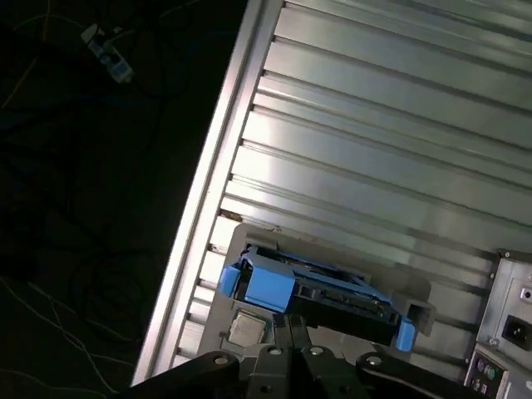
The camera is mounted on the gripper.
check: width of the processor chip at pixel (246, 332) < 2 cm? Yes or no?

no

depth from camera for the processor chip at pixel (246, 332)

That's 333 mm.

